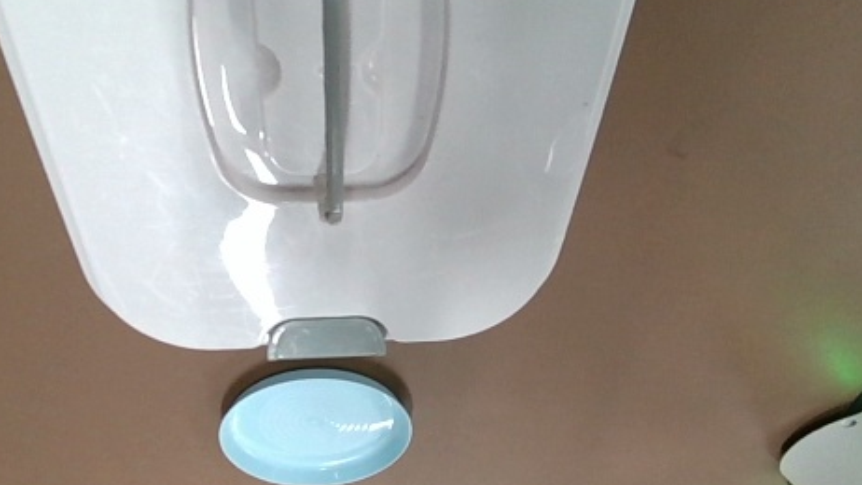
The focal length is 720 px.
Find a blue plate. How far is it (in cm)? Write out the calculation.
Pixel: (318, 426)
Edges: (221, 428), (411, 428)
Apparent size = 411 - 221 = 190 px
Actual size ≈ 18.3 cm
Distance from the camera = focal length * actual size / apparent size = 720 * 18.3 / 190 = 69.3 cm
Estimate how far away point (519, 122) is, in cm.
30.5
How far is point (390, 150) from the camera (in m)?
0.312
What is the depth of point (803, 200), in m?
0.538
